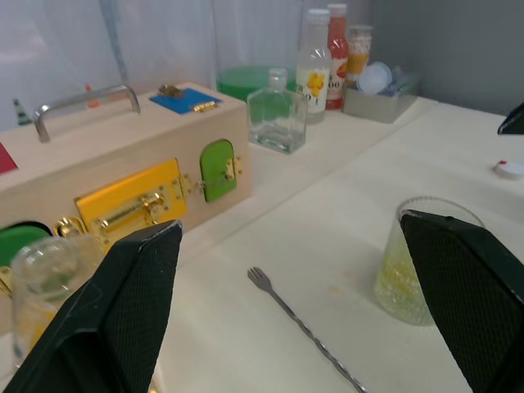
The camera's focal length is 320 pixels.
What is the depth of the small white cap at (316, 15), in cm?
58.2
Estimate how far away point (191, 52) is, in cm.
46.7
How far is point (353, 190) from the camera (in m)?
0.460
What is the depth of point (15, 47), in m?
0.360
